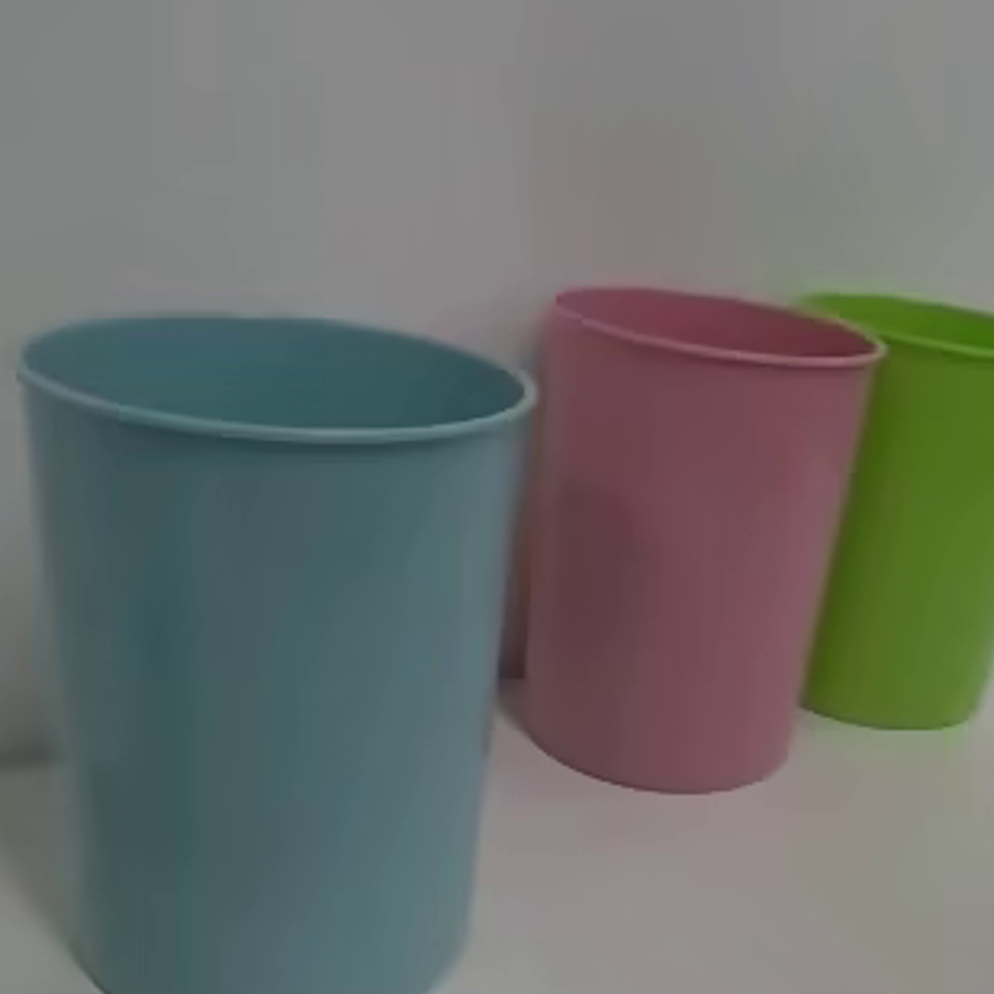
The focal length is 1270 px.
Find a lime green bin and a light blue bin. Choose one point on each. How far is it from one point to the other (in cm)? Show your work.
Lime green bin: pixel (937, 500), depth ≈ 65.9 cm
Light blue bin: pixel (268, 664), depth ≈ 37.4 cm
Offset in the image plane ≈ 27.1 cm
Depth offset = 65.9 − 37.4 = 28.5 cm
Distance = √(offset in the image plane² + depth offset²) = √(27.1² + 28.5²) = 39.3 cm
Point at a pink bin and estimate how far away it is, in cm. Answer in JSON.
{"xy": [686, 535], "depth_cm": 56.8}
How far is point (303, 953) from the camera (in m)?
0.425
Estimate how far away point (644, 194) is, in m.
0.642
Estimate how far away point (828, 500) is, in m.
0.595
